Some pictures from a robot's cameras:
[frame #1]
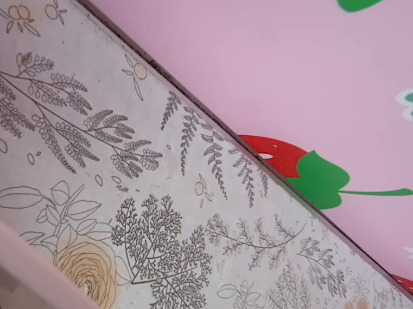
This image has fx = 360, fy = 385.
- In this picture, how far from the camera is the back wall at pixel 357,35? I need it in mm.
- around 189 mm
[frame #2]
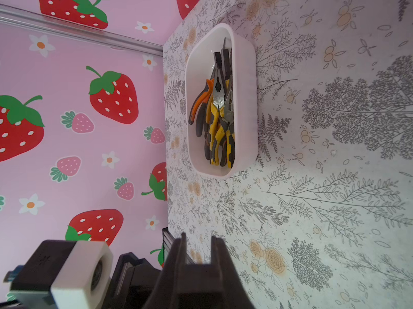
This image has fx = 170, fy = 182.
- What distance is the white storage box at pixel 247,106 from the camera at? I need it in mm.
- around 290 mm
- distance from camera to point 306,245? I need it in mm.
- around 262 mm
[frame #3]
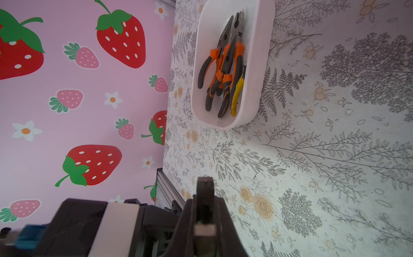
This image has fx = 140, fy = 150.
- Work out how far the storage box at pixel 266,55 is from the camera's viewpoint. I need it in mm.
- around 256 mm
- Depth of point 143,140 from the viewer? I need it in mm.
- around 696 mm
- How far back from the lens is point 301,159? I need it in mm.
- around 224 mm
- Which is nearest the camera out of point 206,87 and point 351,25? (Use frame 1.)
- point 351,25
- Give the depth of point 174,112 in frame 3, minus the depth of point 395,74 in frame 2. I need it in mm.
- 425 mm
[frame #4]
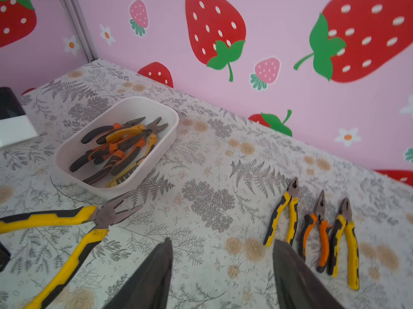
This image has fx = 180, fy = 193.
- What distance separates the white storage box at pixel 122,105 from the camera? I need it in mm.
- around 479 mm
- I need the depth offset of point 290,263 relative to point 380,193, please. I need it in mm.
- around -365 mm
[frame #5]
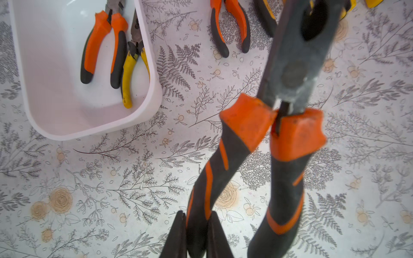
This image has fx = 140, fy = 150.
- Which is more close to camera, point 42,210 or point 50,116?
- point 50,116
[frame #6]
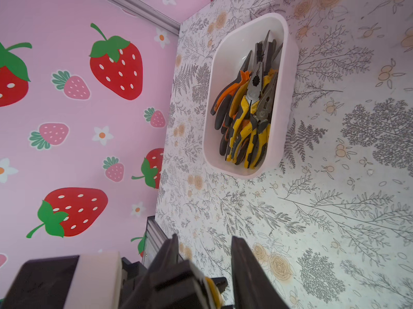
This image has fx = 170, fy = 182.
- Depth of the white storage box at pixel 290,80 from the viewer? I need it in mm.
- around 279 mm
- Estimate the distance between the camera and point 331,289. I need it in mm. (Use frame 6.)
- around 248 mm
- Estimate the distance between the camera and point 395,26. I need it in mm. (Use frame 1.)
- around 181 mm
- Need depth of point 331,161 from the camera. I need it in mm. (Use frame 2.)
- around 228 mm
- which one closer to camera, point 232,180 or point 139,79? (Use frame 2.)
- point 232,180
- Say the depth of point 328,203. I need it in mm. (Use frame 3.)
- around 197 mm
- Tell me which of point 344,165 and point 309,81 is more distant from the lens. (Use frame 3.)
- point 309,81
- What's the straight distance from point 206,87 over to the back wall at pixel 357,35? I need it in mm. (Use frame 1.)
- around 77 mm
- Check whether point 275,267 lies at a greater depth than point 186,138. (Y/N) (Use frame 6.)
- N
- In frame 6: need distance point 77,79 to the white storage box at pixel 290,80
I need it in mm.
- around 597 mm
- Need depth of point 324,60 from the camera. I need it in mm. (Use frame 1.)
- around 205 mm
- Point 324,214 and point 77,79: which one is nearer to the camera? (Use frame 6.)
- point 324,214
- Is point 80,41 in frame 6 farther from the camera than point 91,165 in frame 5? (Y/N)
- Y
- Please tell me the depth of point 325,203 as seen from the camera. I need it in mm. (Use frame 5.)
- around 201 mm
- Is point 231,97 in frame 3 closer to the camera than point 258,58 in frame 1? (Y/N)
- N
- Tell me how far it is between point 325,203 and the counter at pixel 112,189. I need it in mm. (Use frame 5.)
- around 309 mm
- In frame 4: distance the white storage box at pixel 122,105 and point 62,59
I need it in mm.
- around 388 mm
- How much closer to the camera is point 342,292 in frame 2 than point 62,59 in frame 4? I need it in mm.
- 432 mm
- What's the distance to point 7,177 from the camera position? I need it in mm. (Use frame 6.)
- around 472 mm
